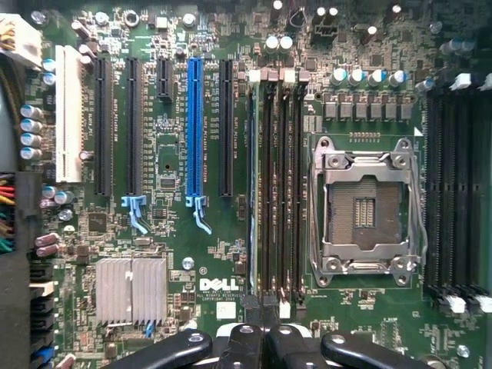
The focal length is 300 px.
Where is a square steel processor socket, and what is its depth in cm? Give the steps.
Position in the image: (364, 208)
Edge pixels: (365, 152), (366, 274)
Span in pixels = √((366 − 365)² + (274 − 152)²) = 122 px
True span ≈ 8.4 cm
Distance = focal length × true span / span in pixels = 300 × 8.4 / 122 = 20.7 cm
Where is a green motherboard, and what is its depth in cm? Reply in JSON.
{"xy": [169, 161], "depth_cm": 20.5}
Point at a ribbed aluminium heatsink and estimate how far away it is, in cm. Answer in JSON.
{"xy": [131, 289], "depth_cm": 19.9}
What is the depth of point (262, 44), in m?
0.206
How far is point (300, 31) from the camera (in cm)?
20.6
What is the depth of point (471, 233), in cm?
21.0
